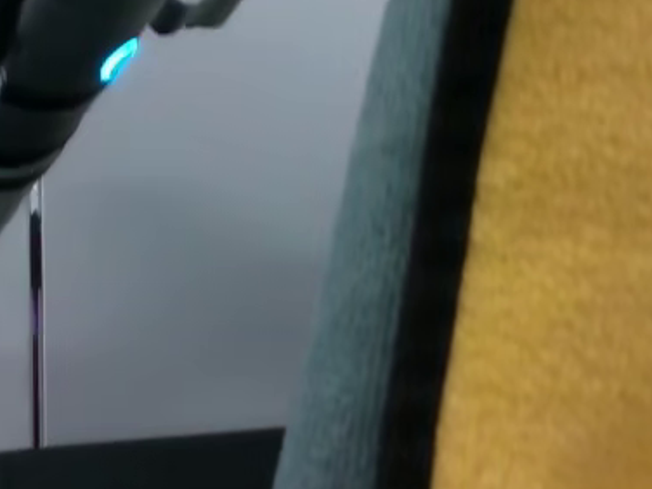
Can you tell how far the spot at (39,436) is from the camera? 62.7 centimetres
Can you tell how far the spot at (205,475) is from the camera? 59.1 centimetres
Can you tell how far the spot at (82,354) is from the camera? 62.6 centimetres
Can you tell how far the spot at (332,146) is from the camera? 64.4 centimetres
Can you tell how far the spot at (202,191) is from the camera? 62.5 centimetres
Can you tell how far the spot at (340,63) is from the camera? 63.3 centimetres
